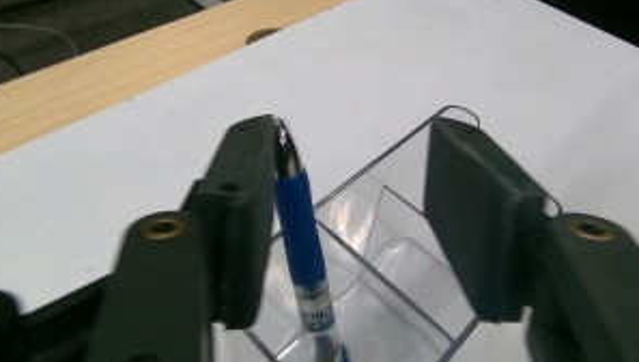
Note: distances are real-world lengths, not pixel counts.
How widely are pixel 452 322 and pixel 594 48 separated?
1.052ft

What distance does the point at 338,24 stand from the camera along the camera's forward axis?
412 mm

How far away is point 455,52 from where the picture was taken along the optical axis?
399mm

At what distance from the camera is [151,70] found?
0.38m

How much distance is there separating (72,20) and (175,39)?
126.7cm

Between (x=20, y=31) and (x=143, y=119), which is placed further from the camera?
(x=20, y=31)

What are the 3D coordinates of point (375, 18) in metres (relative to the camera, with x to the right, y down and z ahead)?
(0.052, -0.151, 0.424)

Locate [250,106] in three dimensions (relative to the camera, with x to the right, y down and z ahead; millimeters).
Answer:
(-50, -54, 337)

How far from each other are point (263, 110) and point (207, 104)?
0.04 metres

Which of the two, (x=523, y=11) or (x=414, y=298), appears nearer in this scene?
(x=414, y=298)

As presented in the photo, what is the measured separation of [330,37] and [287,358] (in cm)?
27.1

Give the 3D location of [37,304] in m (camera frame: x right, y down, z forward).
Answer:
(-0.140, 0.061, 0.236)

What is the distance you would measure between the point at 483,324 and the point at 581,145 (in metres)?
0.17

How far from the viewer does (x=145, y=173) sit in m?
0.29

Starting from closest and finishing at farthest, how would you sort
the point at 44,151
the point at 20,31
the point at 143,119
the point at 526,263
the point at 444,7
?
1. the point at 526,263
2. the point at 44,151
3. the point at 143,119
4. the point at 444,7
5. the point at 20,31

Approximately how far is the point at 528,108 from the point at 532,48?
0.09 m

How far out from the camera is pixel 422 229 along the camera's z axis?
0.28 metres

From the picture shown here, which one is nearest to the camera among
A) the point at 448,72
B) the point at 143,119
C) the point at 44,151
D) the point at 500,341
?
the point at 500,341

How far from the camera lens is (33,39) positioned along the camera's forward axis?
1.36 metres

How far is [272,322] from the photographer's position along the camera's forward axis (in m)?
0.24

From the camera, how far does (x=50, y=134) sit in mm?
306

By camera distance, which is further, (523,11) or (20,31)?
(20,31)

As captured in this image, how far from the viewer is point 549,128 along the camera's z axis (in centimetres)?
34.7
